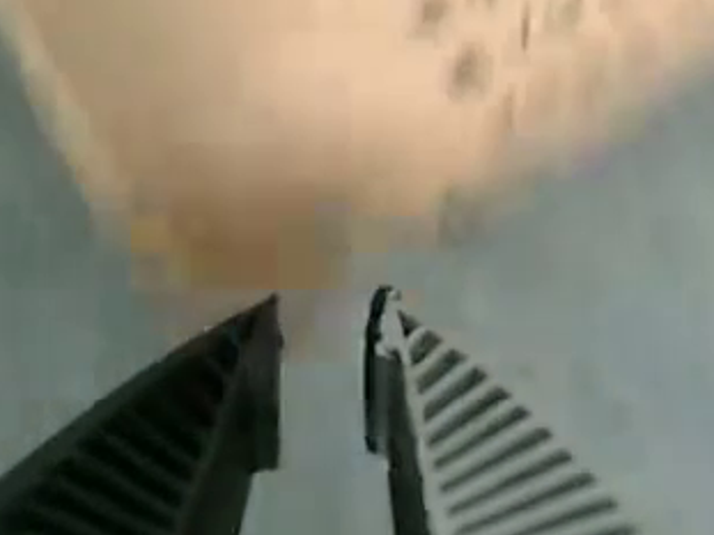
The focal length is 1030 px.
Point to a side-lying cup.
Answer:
(407, 21)

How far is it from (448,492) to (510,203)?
79mm

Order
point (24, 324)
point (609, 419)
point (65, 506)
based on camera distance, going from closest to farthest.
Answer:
point (65, 506)
point (609, 419)
point (24, 324)

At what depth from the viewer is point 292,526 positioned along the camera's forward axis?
18.2cm

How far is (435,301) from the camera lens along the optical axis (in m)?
0.174

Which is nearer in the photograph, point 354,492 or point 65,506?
point 65,506

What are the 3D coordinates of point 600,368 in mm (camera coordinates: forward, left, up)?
(169, -39, -16)

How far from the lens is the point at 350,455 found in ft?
0.587

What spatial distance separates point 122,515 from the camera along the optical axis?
98 millimetres

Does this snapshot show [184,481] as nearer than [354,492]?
Yes

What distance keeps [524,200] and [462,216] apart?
1.0 centimetres

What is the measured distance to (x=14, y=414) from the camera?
0.636ft

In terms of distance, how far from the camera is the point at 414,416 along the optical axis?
4.35 inches

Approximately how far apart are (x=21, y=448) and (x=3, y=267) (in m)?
0.034

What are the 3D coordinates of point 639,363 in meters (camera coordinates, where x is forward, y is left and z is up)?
(0.167, -0.044, -0.015)

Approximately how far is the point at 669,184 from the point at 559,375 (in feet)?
0.114

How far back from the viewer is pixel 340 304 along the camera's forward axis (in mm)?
178

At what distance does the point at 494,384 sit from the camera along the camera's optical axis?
0.116m
